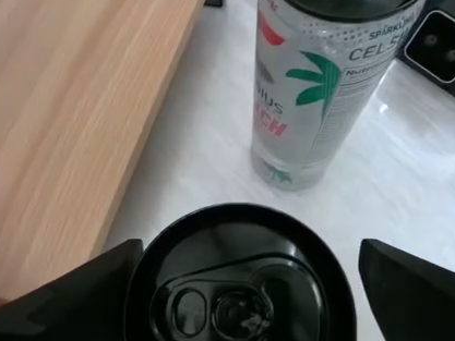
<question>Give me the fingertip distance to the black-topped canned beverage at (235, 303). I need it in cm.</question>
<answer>2.6</answer>
